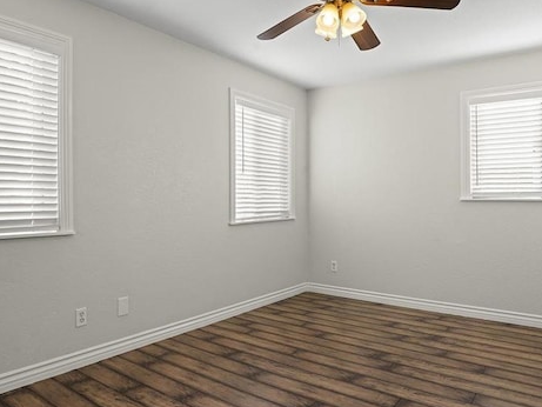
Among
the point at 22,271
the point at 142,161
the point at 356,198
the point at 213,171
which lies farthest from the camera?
the point at 356,198

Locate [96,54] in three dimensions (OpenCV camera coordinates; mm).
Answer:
(-1244, -1067, 3105)

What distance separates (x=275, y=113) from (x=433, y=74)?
5.68 feet

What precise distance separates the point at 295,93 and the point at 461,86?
6.17 ft

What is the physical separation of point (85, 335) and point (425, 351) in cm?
251

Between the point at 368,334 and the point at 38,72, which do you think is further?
the point at 368,334

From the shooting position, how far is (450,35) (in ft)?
11.3

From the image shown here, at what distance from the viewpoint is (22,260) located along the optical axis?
2708mm

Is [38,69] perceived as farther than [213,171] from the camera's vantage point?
No

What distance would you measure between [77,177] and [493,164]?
3.63 meters

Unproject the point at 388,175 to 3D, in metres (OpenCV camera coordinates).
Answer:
(1.32, -0.31, 4.61)

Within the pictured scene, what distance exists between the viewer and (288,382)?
2660 mm

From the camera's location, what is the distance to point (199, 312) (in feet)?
12.7

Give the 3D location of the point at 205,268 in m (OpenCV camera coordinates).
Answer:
(-0.61, 0.61, 3.92)

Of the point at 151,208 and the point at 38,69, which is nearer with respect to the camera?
the point at 38,69

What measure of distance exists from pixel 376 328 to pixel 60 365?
252 centimetres

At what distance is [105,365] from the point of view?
3009 millimetres

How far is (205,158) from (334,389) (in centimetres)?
232

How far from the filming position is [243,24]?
3.33m

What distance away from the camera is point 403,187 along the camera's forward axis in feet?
14.8

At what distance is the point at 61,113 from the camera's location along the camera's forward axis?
9.49ft

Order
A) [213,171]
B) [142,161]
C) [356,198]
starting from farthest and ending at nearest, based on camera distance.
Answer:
[356,198]
[213,171]
[142,161]

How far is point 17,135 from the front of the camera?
2.69 m
